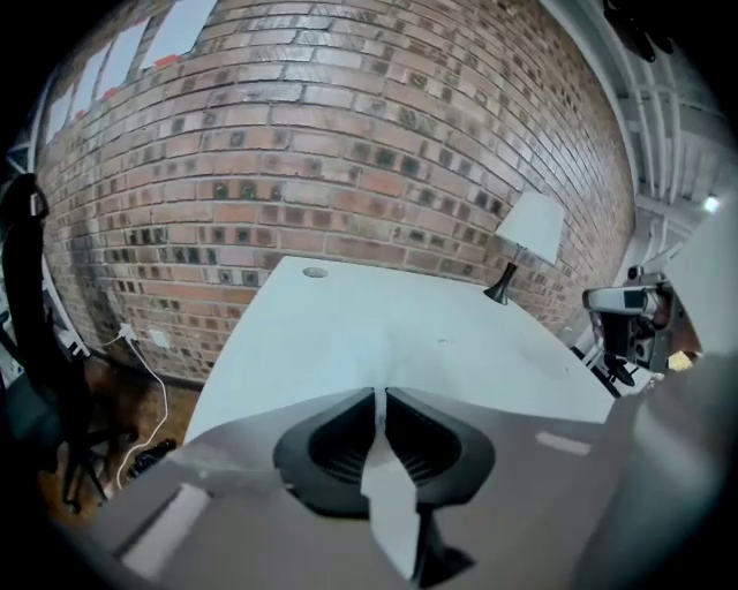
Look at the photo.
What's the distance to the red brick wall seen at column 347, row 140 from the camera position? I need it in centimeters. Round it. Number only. 32
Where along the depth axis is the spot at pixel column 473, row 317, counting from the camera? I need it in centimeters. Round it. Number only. 38
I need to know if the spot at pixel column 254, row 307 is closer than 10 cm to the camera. No
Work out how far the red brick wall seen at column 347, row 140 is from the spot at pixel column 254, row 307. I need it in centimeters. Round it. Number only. 41
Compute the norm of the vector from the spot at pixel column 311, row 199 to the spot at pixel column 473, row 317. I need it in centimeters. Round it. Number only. 48
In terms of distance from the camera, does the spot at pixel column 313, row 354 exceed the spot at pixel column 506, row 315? No
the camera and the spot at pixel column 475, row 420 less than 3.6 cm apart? No
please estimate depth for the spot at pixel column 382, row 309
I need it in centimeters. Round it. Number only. 32
